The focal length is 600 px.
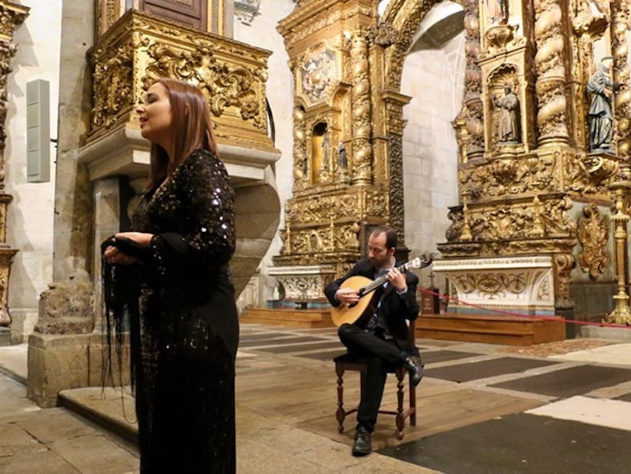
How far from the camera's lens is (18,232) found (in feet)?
31.9

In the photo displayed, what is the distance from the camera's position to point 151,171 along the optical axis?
2009 mm

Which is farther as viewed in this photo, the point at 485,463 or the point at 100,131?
the point at 100,131

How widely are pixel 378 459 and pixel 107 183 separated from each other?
3037mm

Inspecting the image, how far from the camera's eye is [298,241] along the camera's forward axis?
15179mm

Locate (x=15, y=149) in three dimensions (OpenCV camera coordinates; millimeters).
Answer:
(-4921, -1438, 9771)

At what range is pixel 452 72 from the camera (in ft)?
60.5

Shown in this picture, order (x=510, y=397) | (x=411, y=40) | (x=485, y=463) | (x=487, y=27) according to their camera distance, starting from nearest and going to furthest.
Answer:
(x=485, y=463)
(x=510, y=397)
(x=487, y=27)
(x=411, y=40)

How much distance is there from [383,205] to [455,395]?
10.2 m

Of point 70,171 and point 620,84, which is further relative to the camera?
point 620,84

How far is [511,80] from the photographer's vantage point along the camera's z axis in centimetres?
1051

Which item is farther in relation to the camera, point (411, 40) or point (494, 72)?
point (411, 40)

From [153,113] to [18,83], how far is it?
9418 millimetres

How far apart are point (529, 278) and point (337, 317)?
255 inches

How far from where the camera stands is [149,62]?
426 cm

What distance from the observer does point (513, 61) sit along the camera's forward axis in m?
10.4

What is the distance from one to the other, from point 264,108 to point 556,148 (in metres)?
6.59

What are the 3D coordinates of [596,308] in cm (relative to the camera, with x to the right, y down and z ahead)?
(452, 115, 962)

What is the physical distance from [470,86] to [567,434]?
30.2ft

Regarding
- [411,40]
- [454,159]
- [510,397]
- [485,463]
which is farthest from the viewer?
[454,159]

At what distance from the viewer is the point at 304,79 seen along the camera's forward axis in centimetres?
1564

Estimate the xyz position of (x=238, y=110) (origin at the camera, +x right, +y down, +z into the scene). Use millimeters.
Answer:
(-596, -975, 4604)

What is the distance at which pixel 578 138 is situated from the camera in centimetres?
1019
